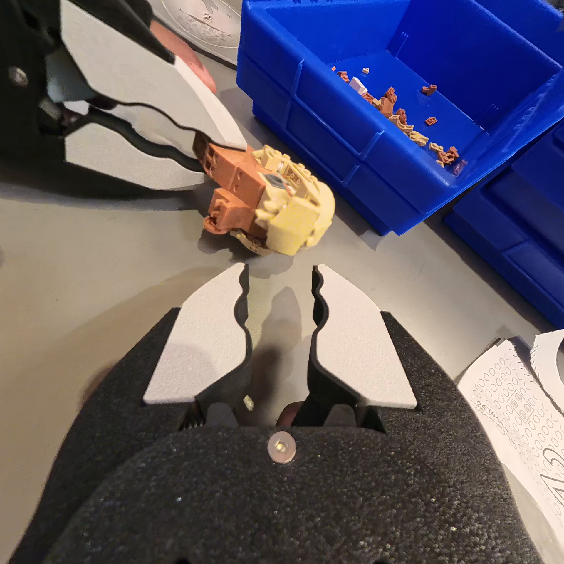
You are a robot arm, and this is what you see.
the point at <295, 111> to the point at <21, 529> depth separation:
0.095 m.
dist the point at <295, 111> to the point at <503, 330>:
0.271 m.
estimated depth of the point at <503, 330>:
0.222 m.
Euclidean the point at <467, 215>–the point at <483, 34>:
0.242 m.
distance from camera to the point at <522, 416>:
0.186 m.
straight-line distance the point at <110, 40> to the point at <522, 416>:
0.347 m.
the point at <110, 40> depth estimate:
0.101 m.
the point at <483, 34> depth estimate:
0.280 m.
